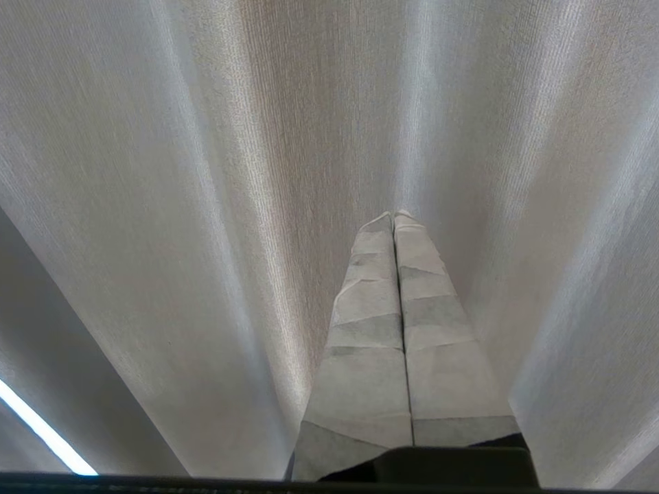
Q: How far is point <493, 38> from me, looking through this camera? Roughly is fine.
A: Around 20cm.
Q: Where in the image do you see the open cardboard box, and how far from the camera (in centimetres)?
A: I don't see the open cardboard box anywhere in the frame.
